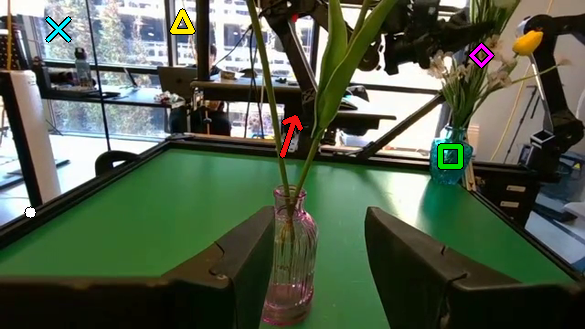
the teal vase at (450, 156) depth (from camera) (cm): 67.1
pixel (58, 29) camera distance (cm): 272.7
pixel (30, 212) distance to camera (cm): 40.4
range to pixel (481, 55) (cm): 56.6
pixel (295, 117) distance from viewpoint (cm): 97.7
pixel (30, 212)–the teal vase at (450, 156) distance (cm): 77.2
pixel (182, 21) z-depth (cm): 294.7
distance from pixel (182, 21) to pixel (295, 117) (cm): 262.0
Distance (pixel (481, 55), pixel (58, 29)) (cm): 352.3
